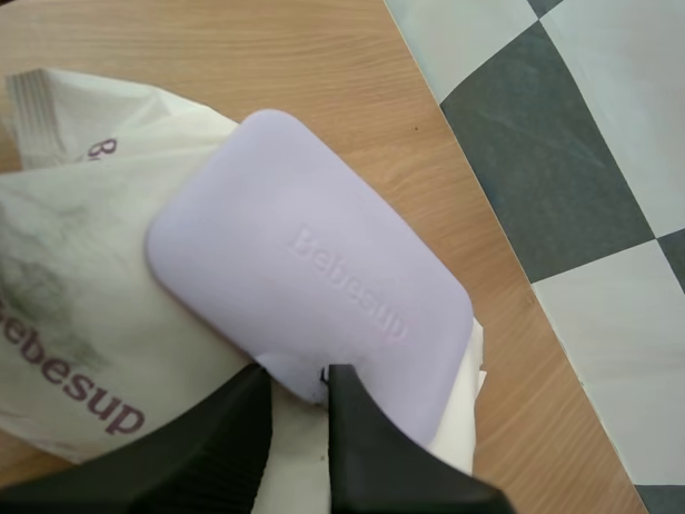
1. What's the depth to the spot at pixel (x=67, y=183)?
11.2 cm
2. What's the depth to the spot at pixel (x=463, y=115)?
32.2 cm
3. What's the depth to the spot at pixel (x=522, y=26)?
27.3 cm
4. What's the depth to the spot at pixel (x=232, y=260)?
11.8 cm
